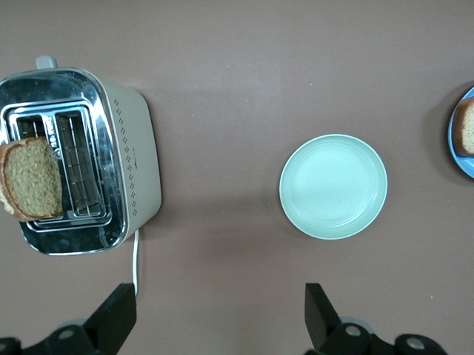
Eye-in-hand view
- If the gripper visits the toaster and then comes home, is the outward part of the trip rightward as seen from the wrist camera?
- no
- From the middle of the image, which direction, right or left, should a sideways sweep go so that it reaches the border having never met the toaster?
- right
